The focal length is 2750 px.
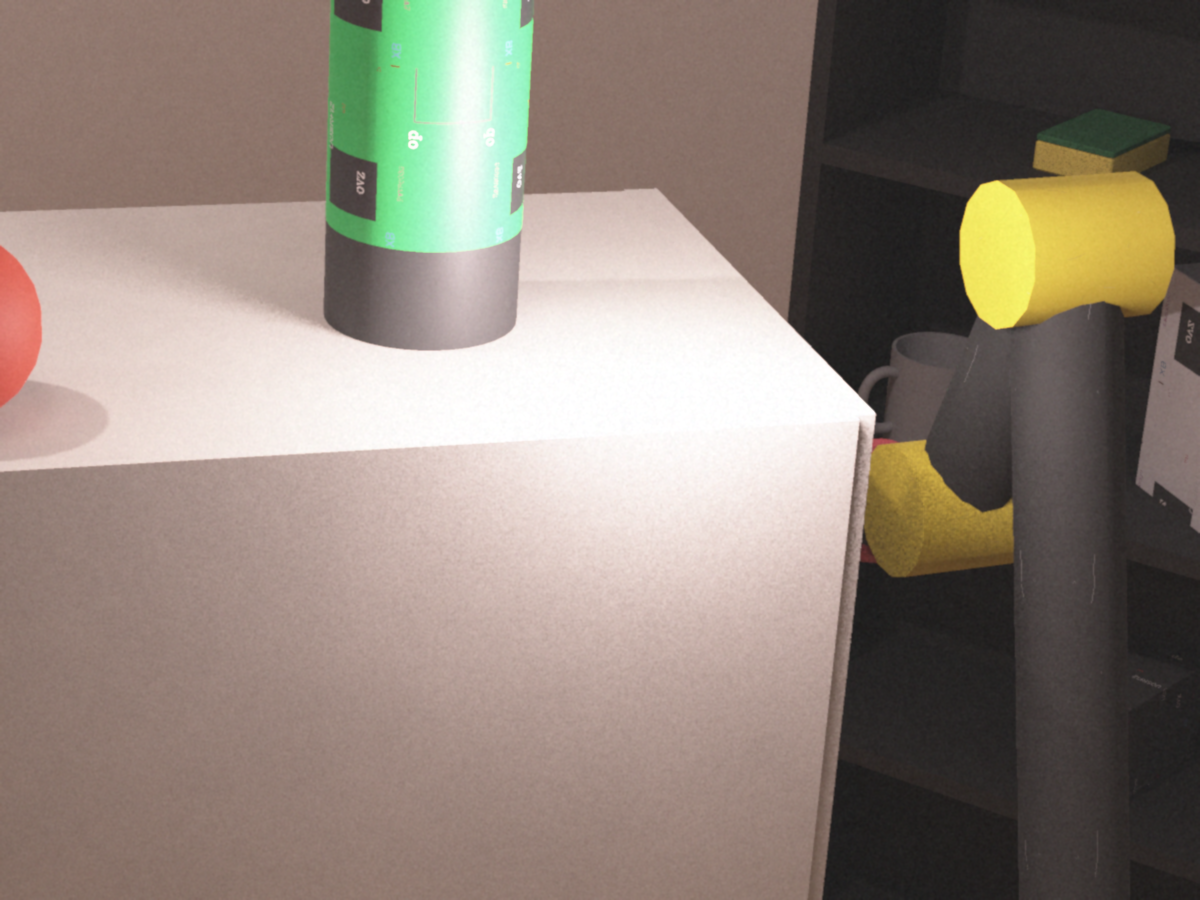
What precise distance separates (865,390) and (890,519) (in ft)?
4.188

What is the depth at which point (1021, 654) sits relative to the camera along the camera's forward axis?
1.140m

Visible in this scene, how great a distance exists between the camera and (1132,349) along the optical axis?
2.579 meters

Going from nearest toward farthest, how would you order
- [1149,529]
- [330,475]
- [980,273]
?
[330,475] < [980,273] < [1149,529]

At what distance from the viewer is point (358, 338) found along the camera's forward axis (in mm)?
1052

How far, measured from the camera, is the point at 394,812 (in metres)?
1.021

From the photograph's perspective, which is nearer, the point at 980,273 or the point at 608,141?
the point at 980,273

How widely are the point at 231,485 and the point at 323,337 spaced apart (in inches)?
4.75

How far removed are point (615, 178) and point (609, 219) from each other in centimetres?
283.9

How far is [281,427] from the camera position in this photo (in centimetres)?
97.1

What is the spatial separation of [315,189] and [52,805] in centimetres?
300.0

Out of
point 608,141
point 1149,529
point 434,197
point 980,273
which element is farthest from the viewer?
point 608,141

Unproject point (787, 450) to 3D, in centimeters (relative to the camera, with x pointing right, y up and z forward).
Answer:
(6.9, 0.0, 100.7)

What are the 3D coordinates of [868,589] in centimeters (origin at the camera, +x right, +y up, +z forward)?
(27.2, -14.1, 278.1)

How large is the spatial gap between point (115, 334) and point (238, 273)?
0.084 metres

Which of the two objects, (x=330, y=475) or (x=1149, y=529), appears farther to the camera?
(x=1149, y=529)

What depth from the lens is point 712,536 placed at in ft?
3.322

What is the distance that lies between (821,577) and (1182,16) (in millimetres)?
1547

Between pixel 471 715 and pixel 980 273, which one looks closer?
pixel 471 715

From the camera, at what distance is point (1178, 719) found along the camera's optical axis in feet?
8.423

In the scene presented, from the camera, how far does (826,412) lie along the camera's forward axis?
1.015 metres

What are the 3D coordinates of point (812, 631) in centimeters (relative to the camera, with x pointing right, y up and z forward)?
(8.1, -6.9, 104.2)

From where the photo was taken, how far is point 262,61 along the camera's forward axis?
3.835 m
